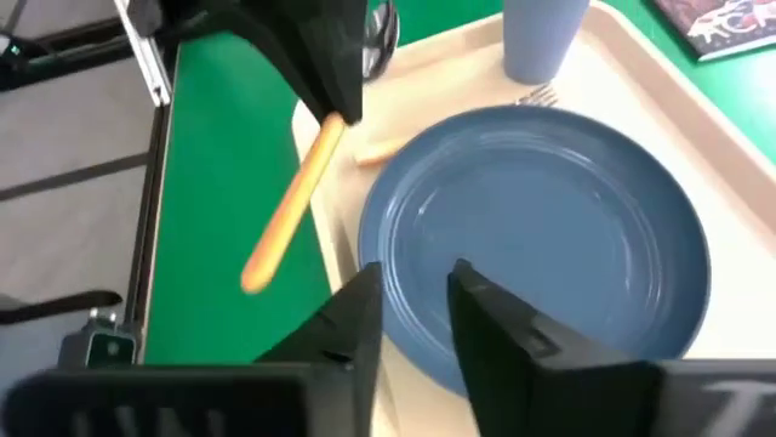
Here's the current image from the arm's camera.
> Toward the tray at pixel (x=621, y=85) in the image: is the fork at pixel (x=372, y=153) moved up or down?
up
> To bring the cup at pixel (x=542, y=22) to the fork at pixel (x=372, y=153), should the robot move it toward the left or the right side of the image?
left
> Does the plate at pixel (x=521, y=189) lie more than 0.1 meters away from the gripper's fingertips in a direct line?
yes
> As the image shows it, is the tray at pixel (x=621, y=85) left or right of the fork at pixel (x=372, y=153)?
right
> Should the fork at pixel (x=372, y=153) go down or up in the frame in order to reach the cup at pixel (x=542, y=22)?
up
